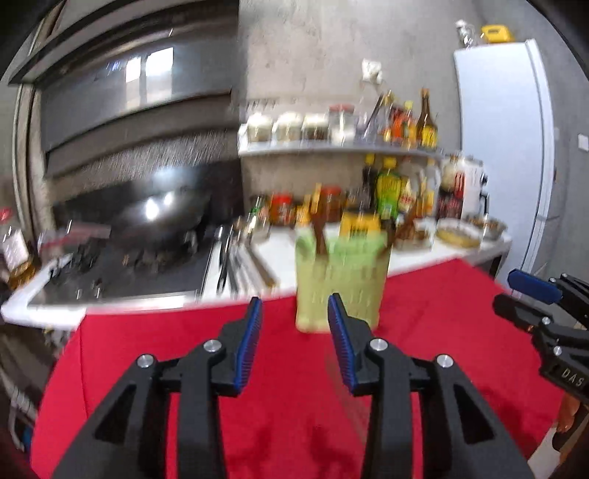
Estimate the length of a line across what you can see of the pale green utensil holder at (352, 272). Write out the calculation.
Physical size: about 12.9 cm
Edges: (297, 283), (384, 282)
Apparent size = sqrt((384 - 297)^2 + (283 - 282)^2) = 87 px
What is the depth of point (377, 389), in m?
0.060
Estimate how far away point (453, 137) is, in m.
0.833
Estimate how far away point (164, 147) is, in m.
0.637
